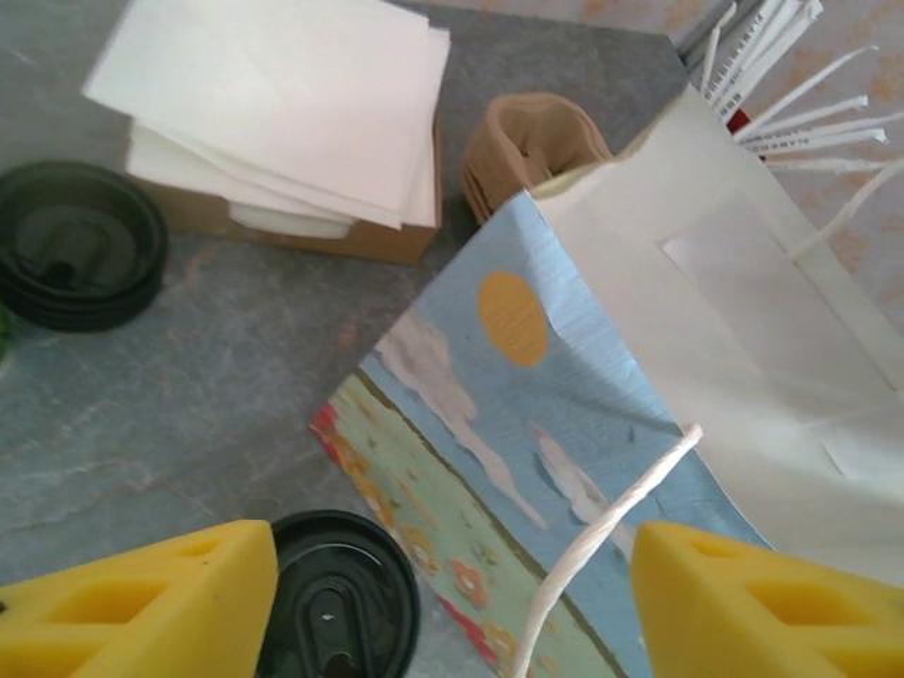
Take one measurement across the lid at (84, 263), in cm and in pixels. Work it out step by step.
Actual span ≈ 9.4 cm
Edge pixels: (84, 164), (84, 329)
Span in pixels = 329 - 164 = 165 px
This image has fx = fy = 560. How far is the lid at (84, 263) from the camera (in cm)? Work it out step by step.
Depth = focal length * actual span / span in pixels = 560 * 9.4 / 165 = 31.9 cm
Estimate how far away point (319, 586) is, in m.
0.228
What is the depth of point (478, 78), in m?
0.564
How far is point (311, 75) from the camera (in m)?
0.401
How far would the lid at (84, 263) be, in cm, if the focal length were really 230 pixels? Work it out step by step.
Depth = focal length * actual span / span in pixels = 230 * 9.4 / 165 = 13.1 cm
